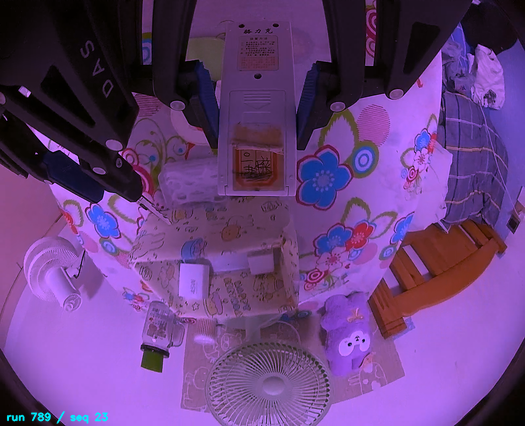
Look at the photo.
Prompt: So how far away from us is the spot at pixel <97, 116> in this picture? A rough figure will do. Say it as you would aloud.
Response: Forty-two millimetres

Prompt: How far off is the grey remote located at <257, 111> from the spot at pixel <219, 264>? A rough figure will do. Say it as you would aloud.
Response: Two hundred eighty-five millimetres

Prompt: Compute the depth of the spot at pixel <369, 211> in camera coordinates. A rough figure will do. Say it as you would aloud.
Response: Three hundred two millimetres

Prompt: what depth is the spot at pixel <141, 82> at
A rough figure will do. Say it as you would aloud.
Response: Sixty-two millimetres

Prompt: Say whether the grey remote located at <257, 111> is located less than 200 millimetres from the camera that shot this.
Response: Yes

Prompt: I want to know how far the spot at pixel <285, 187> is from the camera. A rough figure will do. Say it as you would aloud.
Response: One hundred eight millimetres

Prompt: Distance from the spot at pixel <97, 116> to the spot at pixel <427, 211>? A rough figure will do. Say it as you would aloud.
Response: Six hundred five millimetres

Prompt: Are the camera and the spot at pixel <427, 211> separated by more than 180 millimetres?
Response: Yes

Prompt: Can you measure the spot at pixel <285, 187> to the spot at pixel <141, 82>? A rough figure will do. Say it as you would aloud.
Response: Eighty-seven millimetres

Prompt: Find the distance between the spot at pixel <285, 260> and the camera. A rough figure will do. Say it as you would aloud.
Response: Two hundred forty-eight millimetres

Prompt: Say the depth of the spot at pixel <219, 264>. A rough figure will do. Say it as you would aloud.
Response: Three hundred twenty-six millimetres

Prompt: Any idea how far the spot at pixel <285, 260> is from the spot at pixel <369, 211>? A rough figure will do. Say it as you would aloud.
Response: One hundred seventy-one millimetres

